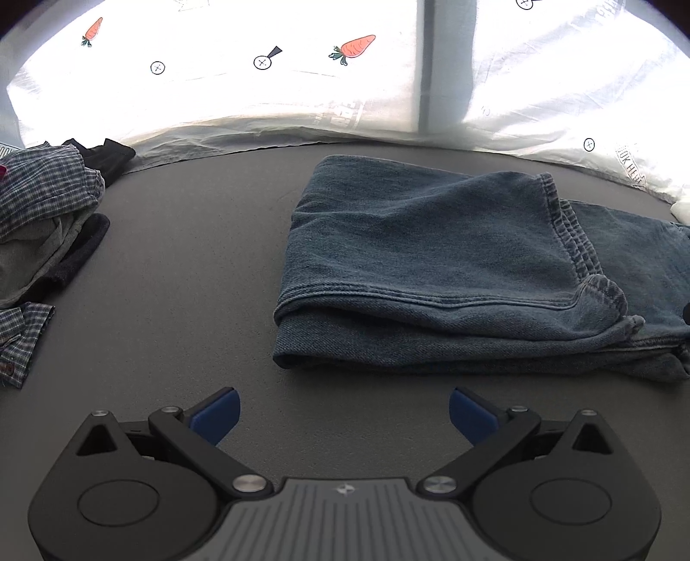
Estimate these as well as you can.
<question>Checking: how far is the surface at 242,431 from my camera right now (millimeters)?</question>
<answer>~180 millimeters.</answer>
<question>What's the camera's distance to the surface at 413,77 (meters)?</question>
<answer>~0.363 meters.</answer>
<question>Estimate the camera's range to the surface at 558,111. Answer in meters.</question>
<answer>~0.357 meters.</answer>
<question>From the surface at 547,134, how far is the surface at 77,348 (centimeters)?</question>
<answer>~68.9 centimeters.</answer>
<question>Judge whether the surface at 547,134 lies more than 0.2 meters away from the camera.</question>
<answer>Yes.</answer>
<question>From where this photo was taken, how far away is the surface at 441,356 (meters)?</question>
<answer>~0.188 meters.</answer>
